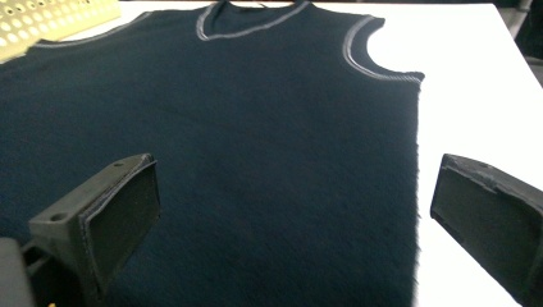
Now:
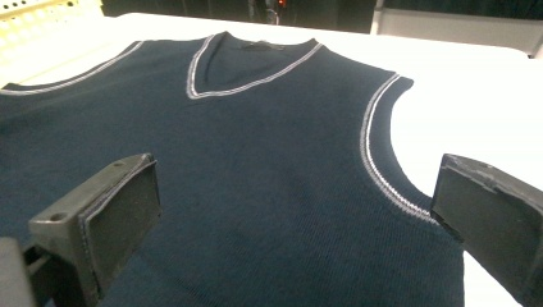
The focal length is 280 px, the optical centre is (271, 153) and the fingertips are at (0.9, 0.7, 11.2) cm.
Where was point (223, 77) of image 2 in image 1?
[227, 27]
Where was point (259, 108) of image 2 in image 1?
[260, 43]
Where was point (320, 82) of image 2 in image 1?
[308, 25]
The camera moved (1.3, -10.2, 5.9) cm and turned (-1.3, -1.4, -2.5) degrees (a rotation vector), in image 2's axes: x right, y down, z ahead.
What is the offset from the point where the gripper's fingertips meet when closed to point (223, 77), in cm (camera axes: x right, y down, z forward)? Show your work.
Match in image 1: (227, 27)
Lens distortion: small
Without the rotation = (227, 27) rotated by (1.3, 1.4, 2.5) degrees = (239, 18)
Disparity in y = 18 - 77 = -59 px
Pixels from centre = 18 - 153 = -135 px
Depth = (focal length * move down - pixels from centre * move ahead) / disparity = (280 * (-10.2) - (-135) * 5.9) / (-59) = (-2856 - (-796.5)) / (-59) = -2059.5 / (-59) = 34.9 cm
Right of the camera = (x - centre x) * depth / focal length = (223 - 271) * 34.9 / 280 = -6.0 cm
Down from the camera = (y - centre y) * depth / focal length = (77 - 153) * 34.9 / 280 = -9.5 cm
Offset = (right, down, depth) - fingertips = (-6.0, -9.5, 34.9) - (0.9, 0.7, 11.2) = (-6.9, -10.2, 23.7) cm
Between the fingers? no
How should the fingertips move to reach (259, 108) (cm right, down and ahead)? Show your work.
Match in image 1: (260, 43)
Lens distortion: small
Without the rotation = (260, 43) rotated by (1.3, 1.4, 2.5) degrees = (272, 35)
Disparity in y = 35 - 108 = -73 px
Pixels from centre = 35 - 153 = -118 px
Depth = (focal length * move down - pixels from centre * move ahead) / disparity = (280 * (-10.2) - (-118) * 5.9) / (-73) = (-2856 - (-696.2)) / (-73) = -2159.8 / (-73) = 29.6 cm
Right of the camera = (x - centre x) * depth / focal length = (259 - 271) * 29.6 / 280 = -1.3 cm
Down from the camera = (y - centre y) * depth / focal length = (108 - 153) * 29.6 / 280 = -4.8 cm
Offset = (right, down, depth) - fingertips = (-1.3, -4.8, 29.6) - (0.9, 0.7, 11.2) = (-2.2, -5.5, 18.4) cm
Between the fingers? no
